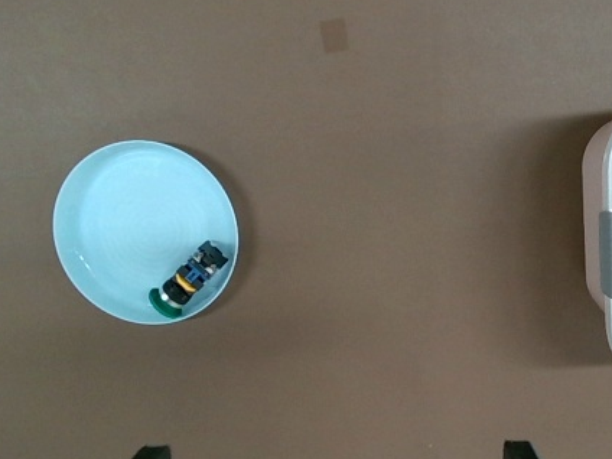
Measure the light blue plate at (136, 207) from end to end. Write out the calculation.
True size ≈ 18.1 cm
Opposite edges: (54, 232), (237, 232)
Size in pixels = 237 − 54 = 183 px
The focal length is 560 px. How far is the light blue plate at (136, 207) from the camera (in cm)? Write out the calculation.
Distance = focal length × true size ÷ size in pixels = 560 × 18.1 ÷ 183 = 55.4 cm
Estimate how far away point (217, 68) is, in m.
0.535
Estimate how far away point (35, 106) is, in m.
0.545
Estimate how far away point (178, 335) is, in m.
0.587
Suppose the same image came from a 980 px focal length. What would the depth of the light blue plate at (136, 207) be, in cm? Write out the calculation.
Distance = focal length × true size ÷ size in pixels = 980 × 18.1 ÷ 183 = 96.9 cm
